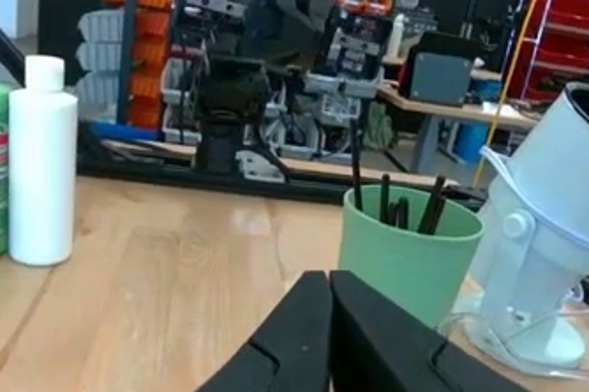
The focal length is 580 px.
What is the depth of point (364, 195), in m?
0.36
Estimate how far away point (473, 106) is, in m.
2.27
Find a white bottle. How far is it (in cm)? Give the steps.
Pixel: (41, 106)
Endpoints: (43, 57), (43, 263)
Span in pixels = 263 - 57 = 206 px
True span: about 16.1 cm
Depth = focal length * true span / span in pixels = 580 * 16.1 / 206 = 45.3 cm
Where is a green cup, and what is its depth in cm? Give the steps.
Pixel: (413, 263)
Endpoints: (344, 223), (465, 274)
Span in pixels = sqrt((465 - 344)^2 + (274 - 223)^2) = 131 px
True span: about 7.5 cm
Depth = focal length * true span / span in pixels = 580 * 7.5 / 131 = 33.2 cm
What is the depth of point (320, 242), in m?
0.59
